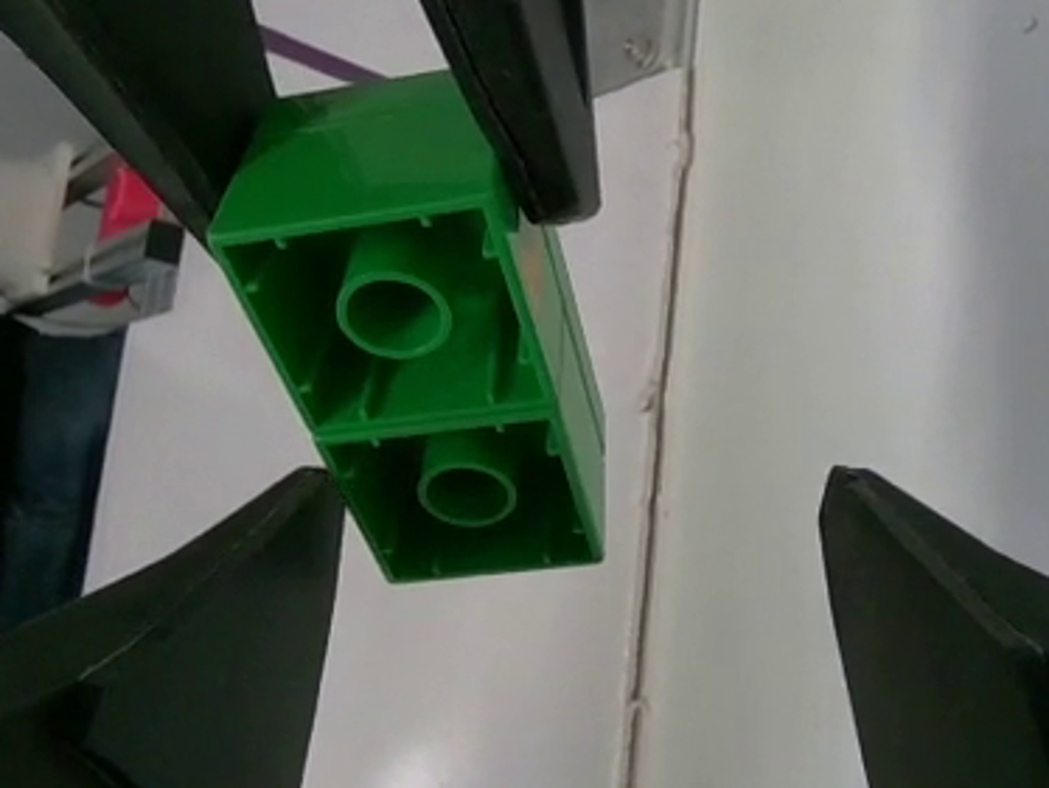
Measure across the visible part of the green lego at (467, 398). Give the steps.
Physical size: about 7.0 cm
Opposite edges: (308, 97), (554, 564)
Apparent size = sqrt((554 - 308)^2 + (564 - 97)^2) = 528 px
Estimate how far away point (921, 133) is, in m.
0.324
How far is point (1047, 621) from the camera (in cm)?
9.3
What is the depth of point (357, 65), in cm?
62.3
